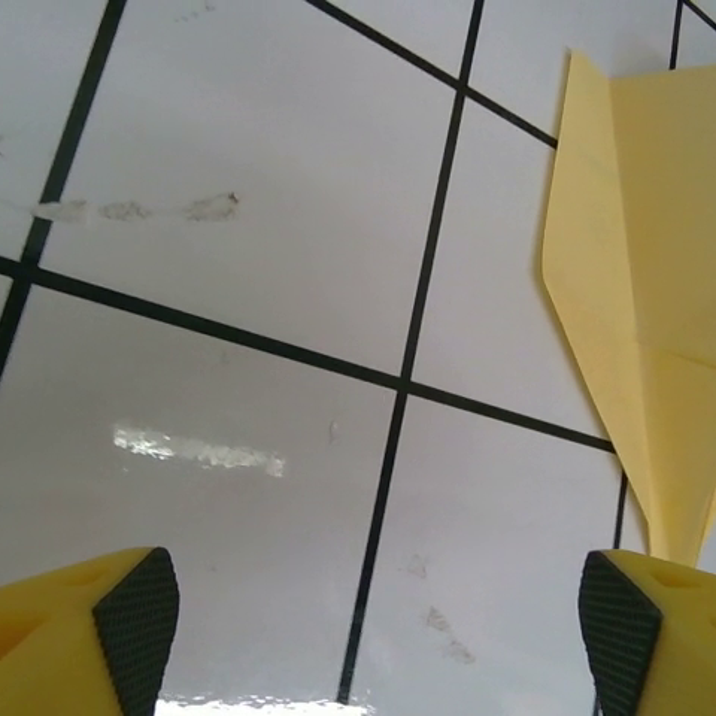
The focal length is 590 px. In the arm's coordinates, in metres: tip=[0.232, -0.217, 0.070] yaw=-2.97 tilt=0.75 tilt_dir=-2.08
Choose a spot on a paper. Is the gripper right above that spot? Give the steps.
Paper: pixel (679, 282)
Where the gripper would land: (249, 518)
Error right in the image ≈ 0.154 m
Error up in the image ≈ 0.074 m
Image right, in the arm's axes = (cos(yaw), sin(yaw)) = (cos(-2.97), sin(-2.97)) = (-0.985, -0.171)
Image up, in the arm's axes = (-sin(yaw), cos(yaw)) = (0.171, -0.985)
Move = error right * image right + error up * image up = 0.154 * (-0.985, -0.171) + 0.074 * (0.171, -0.985) = (-0.139, -0.099) m
Target = tip + move = (0.232, -0.217) + (-0.139, -0.099) = (0.093, -0.316) m
Length of the move = sqrt((-0.139)^2 + (-0.099)^2) = 0.171 m
Lined up (within 0.02 m)? 0.171 >= 0.02, so no
